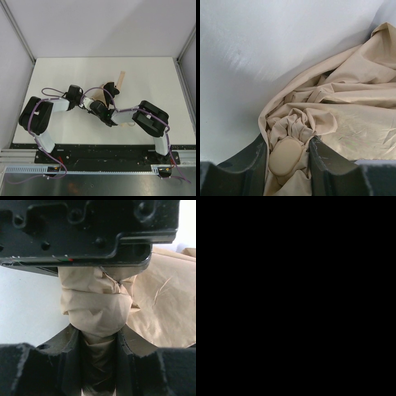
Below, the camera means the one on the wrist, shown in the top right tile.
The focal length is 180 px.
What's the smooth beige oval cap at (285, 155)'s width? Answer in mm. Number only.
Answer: 17
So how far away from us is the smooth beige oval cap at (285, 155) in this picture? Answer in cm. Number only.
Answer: 11.6
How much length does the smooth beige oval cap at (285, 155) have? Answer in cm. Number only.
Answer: 2.6
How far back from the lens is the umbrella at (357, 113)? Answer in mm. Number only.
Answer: 151
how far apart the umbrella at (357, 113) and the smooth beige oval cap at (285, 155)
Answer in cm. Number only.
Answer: 7.6
